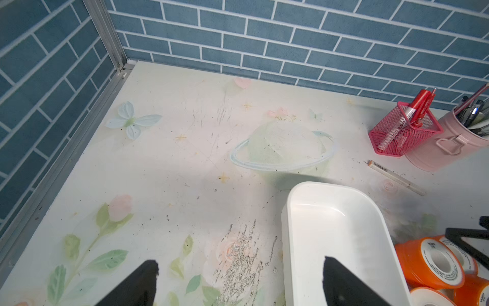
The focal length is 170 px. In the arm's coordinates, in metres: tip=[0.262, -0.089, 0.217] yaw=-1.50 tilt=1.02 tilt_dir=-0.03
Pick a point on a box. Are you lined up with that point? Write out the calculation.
Box: at (330, 225)
Spot straight below the gripper: (219, 269)
Offset right in the picture ≈ 0.211 m
Offset up in the picture ≈ 0.069 m
Picture right, in the arm's axes = (cos(yaw), sin(yaw)) = (cos(-1.50), sin(-1.50)) = (0.071, -0.997)
Picture up, in the arm's axes = (-sin(yaw), cos(yaw)) = (0.997, 0.071)
Move = offset right * picture right + offset up * picture up = 0.211 * (0.071, -0.997) + 0.069 * (0.997, 0.071) = (0.084, -0.205) m
New position = tip + move = (0.262, -0.089) + (0.084, -0.205) = (0.346, -0.294) m
Length of the move = sqrt(0.084^2 + (-0.205)^2) = 0.222 m
Lined up (within 0.02 m)? 0.222 >= 0.02, so no
